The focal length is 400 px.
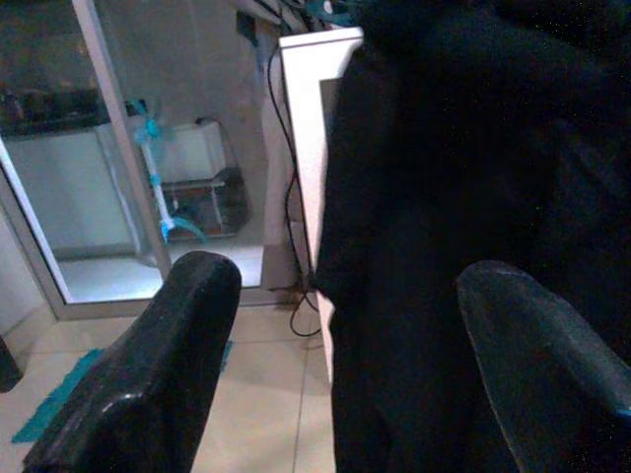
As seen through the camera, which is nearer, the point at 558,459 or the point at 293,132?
the point at 558,459

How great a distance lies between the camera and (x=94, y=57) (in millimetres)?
1045

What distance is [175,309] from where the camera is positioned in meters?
0.07

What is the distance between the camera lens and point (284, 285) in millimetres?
1076

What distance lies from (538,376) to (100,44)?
1266 millimetres

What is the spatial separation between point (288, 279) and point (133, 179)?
1.765ft

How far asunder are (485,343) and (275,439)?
0.93 m

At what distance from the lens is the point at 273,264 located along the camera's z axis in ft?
3.51

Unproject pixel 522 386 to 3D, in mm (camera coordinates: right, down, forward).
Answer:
(38, 28, 76)

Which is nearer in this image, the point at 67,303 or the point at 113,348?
the point at 113,348

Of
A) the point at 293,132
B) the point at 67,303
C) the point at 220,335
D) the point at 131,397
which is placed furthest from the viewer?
the point at 67,303

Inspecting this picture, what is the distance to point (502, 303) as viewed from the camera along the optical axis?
0.08 meters

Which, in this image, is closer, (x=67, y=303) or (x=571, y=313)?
(x=571, y=313)

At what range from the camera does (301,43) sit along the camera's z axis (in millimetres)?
690

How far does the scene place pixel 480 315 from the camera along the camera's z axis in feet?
0.30

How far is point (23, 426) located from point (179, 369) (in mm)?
1240

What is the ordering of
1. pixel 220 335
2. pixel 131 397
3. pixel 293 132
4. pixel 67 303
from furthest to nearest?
pixel 67 303
pixel 293 132
pixel 220 335
pixel 131 397

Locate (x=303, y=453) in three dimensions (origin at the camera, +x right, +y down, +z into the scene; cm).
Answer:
(-3.4, 46.9, 88.0)

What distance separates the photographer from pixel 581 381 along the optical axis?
0.198 ft

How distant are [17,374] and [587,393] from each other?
1411mm

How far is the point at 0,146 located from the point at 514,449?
1484 mm

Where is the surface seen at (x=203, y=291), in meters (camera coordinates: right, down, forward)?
(-0.023, 0.010, 0.080)

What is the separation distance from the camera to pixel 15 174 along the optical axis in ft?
3.94
